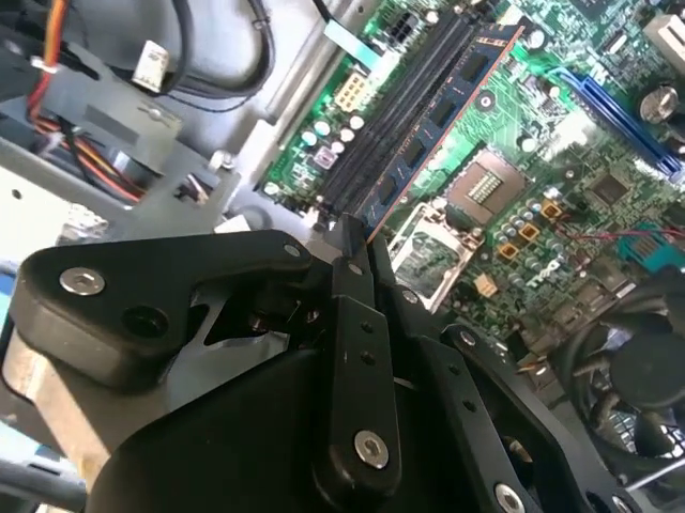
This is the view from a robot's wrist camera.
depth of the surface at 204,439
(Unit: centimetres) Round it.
6cm
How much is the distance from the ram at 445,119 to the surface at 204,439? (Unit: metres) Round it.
0.13m
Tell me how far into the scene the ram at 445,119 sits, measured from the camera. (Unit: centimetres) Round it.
15cm
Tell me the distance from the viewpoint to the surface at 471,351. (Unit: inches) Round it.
4in
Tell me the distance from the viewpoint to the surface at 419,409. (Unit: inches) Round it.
3in
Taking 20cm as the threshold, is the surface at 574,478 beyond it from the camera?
no
